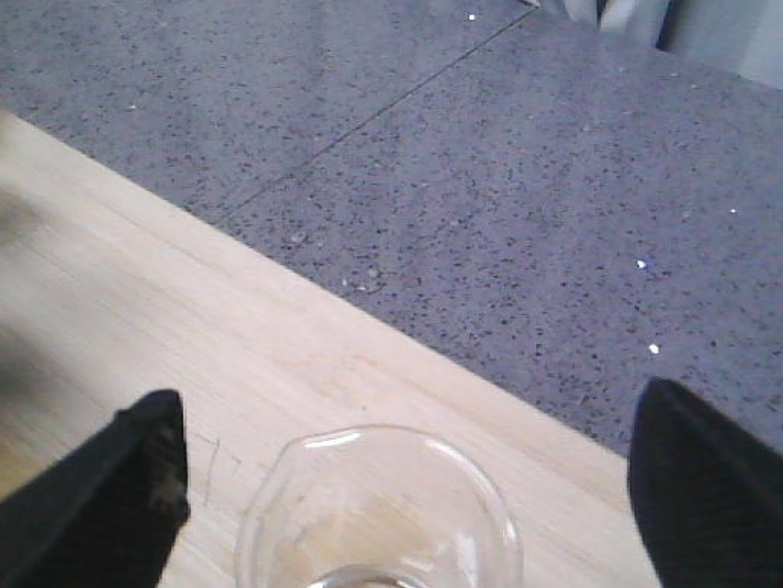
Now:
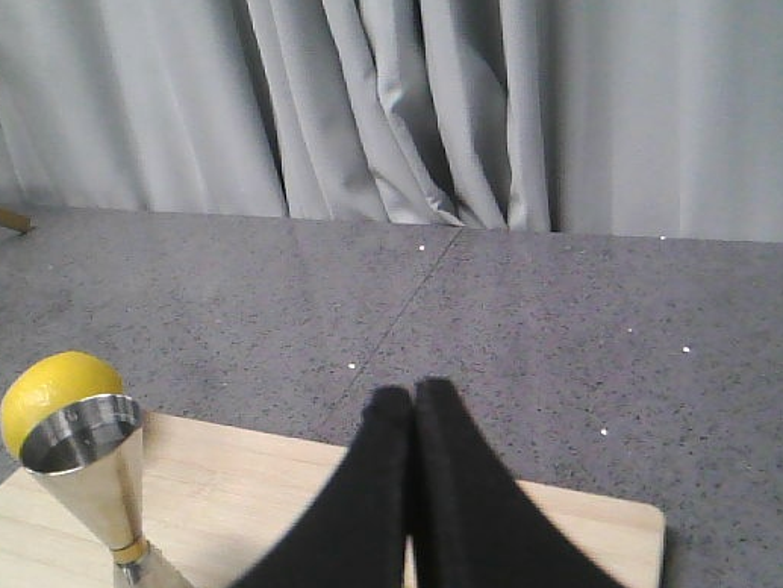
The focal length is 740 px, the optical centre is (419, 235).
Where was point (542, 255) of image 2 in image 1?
[635, 74]
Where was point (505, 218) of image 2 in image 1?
[598, 11]
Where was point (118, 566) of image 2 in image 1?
out of view
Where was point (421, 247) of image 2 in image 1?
[472, 16]
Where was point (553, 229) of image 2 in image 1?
[659, 46]
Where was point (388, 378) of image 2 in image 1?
[361, 170]
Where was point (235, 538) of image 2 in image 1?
[16, 333]
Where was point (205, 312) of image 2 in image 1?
[152, 9]
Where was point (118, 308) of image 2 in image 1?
out of view
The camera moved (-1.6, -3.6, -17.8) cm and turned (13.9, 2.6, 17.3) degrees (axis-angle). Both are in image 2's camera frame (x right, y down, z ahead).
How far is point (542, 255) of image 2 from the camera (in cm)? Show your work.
Match in image 1: (635, 74)
Lens distortion: small
Without the rotation = (635, 74) rotated by (-13.9, -2.6, -17.3) degrees = (565, 205)
Disparity in y = 205 - 255 = -50 px
Pixels from centre = 205 - 235 = -30 px
Depth = (focal length * move down - pixels from centre * move ahead) / disparity = (740 * (-3.6) - (-30) * (-17.8)) / (-50) = (-2664 - 534) / (-50) = -3198 / (-50) = 64.0 cm
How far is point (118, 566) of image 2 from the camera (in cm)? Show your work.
Match in image 1: out of view, so can't triangulate
Depth ~ 32.3 cm
